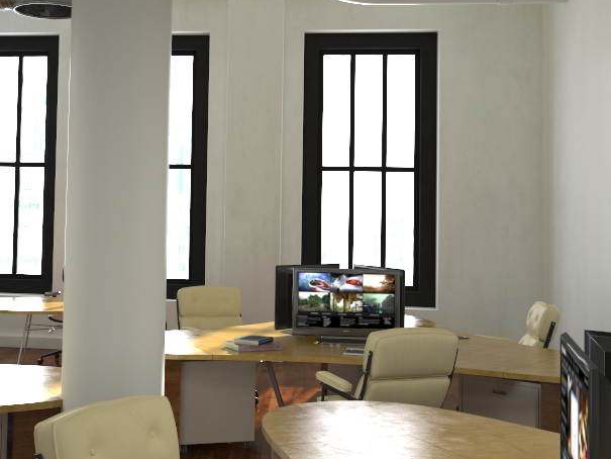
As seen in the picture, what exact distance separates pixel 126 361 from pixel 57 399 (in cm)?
43

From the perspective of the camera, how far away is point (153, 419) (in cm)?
316

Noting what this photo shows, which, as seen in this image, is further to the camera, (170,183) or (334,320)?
(170,183)

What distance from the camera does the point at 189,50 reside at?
11.1 metres

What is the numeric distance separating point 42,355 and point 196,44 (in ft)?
13.9

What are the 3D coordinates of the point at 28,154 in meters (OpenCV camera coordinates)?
(-5.29, -1.43, 16.60)

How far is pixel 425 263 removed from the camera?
1108cm

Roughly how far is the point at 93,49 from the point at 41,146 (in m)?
13.1

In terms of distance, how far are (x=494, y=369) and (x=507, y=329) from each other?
200 inches

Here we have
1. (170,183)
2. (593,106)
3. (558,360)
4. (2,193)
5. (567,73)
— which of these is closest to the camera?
(558,360)

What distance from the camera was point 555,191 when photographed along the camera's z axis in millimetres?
10284

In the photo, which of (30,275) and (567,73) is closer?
(567,73)

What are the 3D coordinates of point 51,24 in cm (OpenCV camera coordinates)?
(-319, -257, 1085)

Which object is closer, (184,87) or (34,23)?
(34,23)

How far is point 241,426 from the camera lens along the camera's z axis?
21.3 ft

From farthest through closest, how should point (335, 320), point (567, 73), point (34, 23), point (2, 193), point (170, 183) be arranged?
point (170, 183) > point (2, 193) > point (34, 23) > point (567, 73) > point (335, 320)

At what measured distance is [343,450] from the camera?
3694mm

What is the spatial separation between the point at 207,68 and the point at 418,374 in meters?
6.44

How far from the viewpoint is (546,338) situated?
749cm

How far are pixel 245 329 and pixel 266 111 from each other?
3810 millimetres

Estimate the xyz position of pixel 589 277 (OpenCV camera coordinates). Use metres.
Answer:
(2.69, 0.45, 9.13)

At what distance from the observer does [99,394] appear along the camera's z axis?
4.25m

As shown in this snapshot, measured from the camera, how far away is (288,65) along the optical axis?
1086 cm
